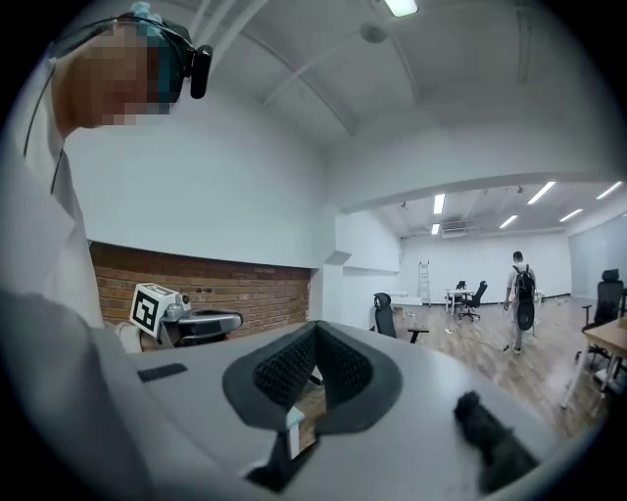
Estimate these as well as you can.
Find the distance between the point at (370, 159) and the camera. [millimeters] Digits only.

1502

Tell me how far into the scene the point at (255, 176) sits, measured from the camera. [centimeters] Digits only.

112.8

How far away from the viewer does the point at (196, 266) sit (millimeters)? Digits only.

870

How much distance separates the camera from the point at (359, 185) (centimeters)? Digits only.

157.5

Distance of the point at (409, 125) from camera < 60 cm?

No.

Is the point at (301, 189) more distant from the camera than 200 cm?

No.

